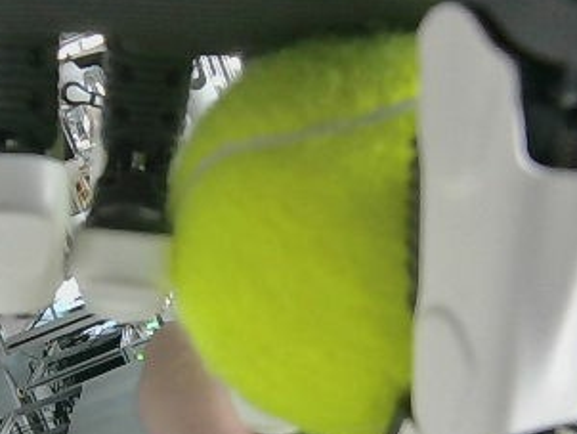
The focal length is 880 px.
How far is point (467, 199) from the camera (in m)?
0.082
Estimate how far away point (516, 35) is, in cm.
7.4
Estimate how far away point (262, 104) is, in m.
0.109
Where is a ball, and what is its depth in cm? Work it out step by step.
Position in the image: (295, 174)
Edges: (290, 424), (295, 47)
Span in pixels = √((295 - 290)² + (424 - 47)²) = 377 px
Actual span ≈ 5.0 cm
Depth = focal length × actual span / span in pixels = 880 × 5.0 / 377 = 11.7 cm
